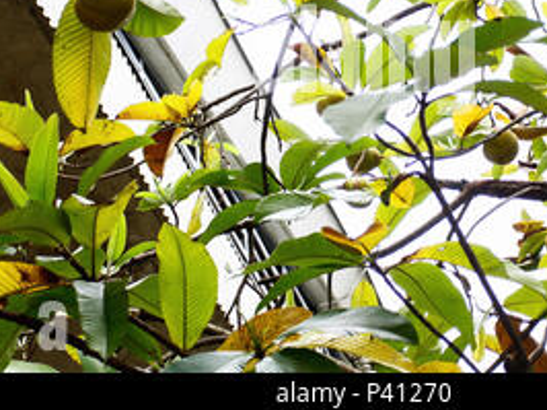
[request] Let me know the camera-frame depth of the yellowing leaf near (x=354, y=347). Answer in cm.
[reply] 127.6 cm from the camera.
